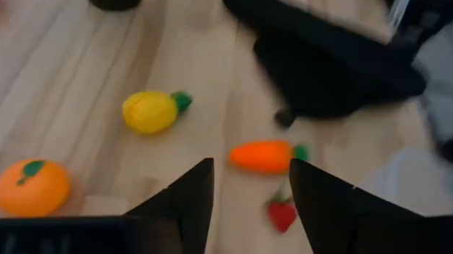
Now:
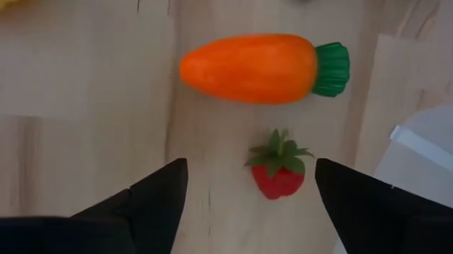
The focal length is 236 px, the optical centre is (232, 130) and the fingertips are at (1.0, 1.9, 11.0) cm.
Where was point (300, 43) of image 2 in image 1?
[285, 144]
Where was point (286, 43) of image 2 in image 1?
[279, 144]
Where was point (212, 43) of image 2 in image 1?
[246, 144]
